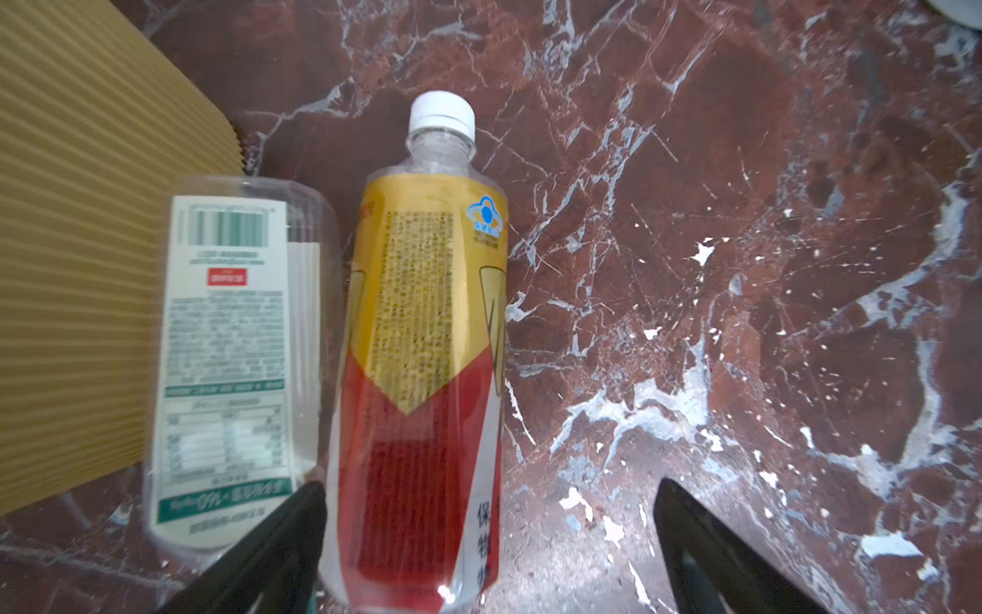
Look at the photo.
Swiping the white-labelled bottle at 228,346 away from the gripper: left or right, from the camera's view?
Left
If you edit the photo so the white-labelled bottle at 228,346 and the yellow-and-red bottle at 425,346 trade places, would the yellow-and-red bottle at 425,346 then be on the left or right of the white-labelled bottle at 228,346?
Left
